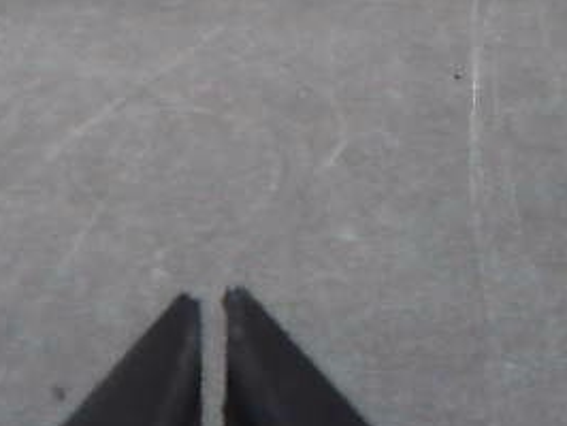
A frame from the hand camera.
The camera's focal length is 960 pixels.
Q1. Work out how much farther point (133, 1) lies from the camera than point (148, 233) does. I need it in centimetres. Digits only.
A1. 11.1

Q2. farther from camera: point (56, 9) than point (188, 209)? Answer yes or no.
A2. yes

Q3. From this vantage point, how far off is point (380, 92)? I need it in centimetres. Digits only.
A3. 37.1

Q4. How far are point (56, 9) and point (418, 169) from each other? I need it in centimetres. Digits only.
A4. 17.4

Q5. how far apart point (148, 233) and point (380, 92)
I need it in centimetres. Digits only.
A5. 11.8

